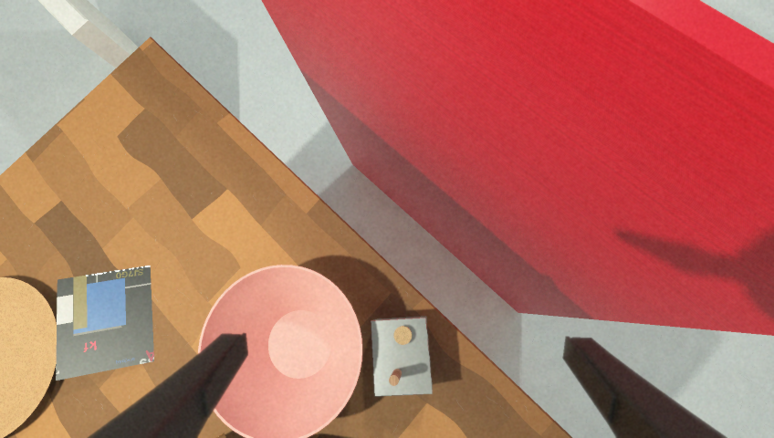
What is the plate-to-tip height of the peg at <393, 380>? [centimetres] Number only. 3.6
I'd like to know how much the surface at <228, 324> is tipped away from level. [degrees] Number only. 56
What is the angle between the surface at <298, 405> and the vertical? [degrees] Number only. 36
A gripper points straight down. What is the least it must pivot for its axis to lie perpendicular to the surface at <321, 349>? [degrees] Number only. 0
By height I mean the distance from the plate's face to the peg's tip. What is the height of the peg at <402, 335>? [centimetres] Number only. 0.6
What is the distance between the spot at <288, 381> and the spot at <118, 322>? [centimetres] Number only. 22.1
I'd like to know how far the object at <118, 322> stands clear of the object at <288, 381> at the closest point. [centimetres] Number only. 11.4
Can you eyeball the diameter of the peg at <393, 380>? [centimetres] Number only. 0.9
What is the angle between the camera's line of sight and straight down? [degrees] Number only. 14
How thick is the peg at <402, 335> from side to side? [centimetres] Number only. 1.8
